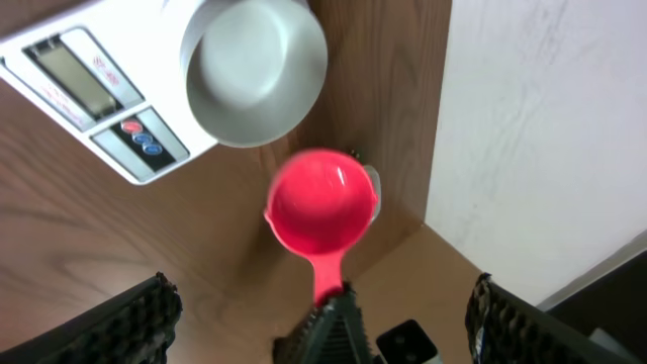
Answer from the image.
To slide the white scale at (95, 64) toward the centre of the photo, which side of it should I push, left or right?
left
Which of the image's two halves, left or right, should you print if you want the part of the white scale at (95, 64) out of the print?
right
